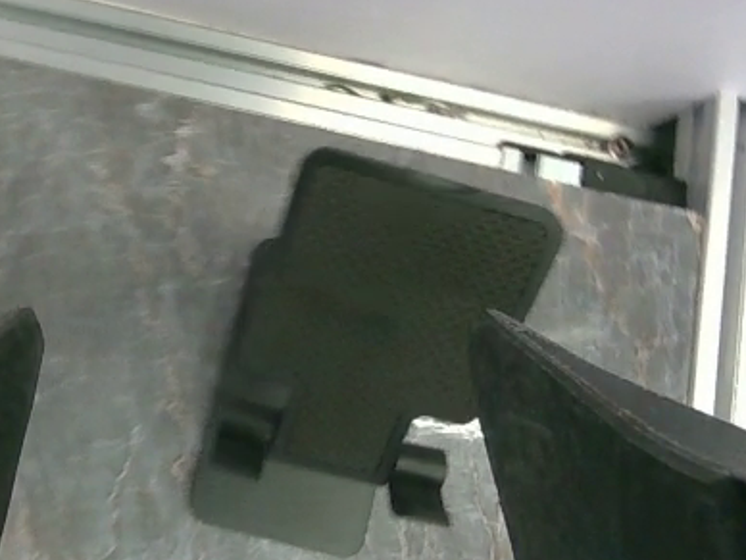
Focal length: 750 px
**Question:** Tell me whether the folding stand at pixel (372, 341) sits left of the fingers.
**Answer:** no

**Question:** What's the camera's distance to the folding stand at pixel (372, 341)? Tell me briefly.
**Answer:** Roughly 18.7 centimeters.

